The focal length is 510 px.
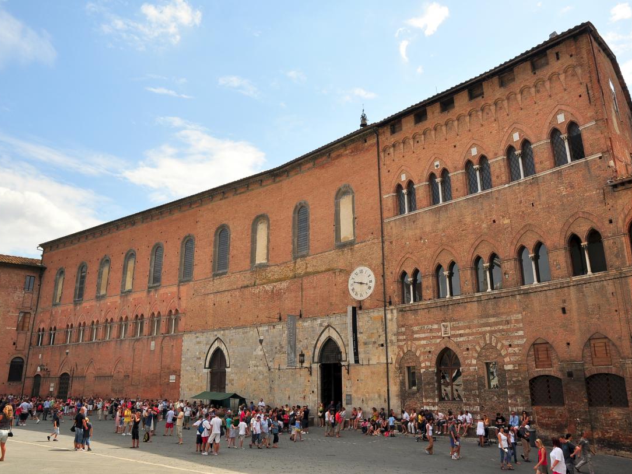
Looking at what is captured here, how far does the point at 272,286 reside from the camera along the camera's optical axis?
2837 centimetres

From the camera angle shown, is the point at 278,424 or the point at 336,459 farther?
the point at 278,424

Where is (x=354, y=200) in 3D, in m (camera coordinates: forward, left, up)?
(25.91, -1.94, 1.86)

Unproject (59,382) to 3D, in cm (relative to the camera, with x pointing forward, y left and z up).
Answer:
(3962, 1956, -1113)

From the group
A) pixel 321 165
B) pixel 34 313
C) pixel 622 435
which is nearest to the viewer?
pixel 622 435

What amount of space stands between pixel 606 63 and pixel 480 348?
12.3 metres

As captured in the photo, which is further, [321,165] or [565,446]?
[321,165]

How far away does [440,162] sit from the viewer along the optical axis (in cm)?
2266

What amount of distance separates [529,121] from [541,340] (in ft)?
27.8

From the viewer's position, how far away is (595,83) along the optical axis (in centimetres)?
1816

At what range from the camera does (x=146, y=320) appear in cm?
3462

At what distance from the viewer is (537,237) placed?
18713mm

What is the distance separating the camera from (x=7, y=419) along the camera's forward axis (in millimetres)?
14331

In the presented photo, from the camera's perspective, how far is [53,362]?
40585mm

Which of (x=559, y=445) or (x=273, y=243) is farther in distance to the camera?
(x=273, y=243)

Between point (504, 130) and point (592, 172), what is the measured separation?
4.17 metres

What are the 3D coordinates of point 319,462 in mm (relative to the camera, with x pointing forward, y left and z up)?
(15206, -98, -6685)

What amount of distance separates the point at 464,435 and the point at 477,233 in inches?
306

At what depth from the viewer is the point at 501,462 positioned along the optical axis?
1476 centimetres

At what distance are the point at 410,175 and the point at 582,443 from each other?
13418 millimetres

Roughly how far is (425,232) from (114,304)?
2490cm

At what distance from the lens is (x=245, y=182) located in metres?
31.5

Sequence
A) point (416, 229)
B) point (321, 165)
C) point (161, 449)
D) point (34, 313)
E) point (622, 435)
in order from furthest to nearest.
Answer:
1. point (34, 313)
2. point (321, 165)
3. point (416, 229)
4. point (161, 449)
5. point (622, 435)
